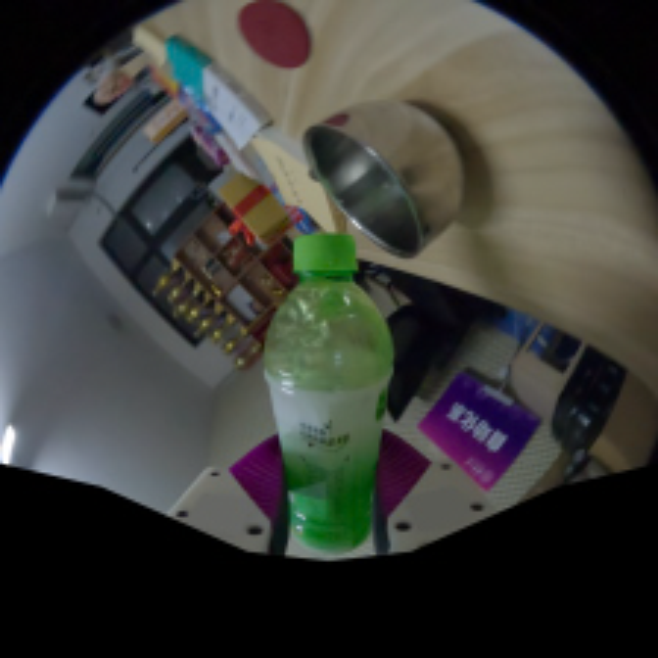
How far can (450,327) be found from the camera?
43.19 inches

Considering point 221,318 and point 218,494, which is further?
point 221,318

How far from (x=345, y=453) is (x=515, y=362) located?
1.00 metres

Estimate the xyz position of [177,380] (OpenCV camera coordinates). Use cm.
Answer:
(-204.8, 70.8, 294.8)

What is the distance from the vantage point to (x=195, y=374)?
3.36m

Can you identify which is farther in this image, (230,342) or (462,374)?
(230,342)

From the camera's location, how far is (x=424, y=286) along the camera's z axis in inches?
42.26

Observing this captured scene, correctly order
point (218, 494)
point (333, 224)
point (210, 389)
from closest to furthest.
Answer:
point (218, 494) < point (333, 224) < point (210, 389)

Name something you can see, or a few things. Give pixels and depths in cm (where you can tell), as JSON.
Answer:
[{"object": "metal bowl", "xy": [386, 168]}, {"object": "green cap", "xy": [324, 259], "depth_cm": 9.3}, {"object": "bottle", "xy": [327, 398], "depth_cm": 8.3}]

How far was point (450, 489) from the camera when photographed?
74mm

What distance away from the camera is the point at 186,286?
275.3 cm

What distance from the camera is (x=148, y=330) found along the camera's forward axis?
296.5 centimetres

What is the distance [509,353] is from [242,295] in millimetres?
2798

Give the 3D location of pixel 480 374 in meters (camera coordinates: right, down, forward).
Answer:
(0.844, 0.265, 1.254)

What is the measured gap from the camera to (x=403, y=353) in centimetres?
130.2

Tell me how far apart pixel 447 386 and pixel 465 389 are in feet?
0.37

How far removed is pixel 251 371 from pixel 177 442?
1.34 meters

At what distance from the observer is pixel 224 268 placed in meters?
2.74
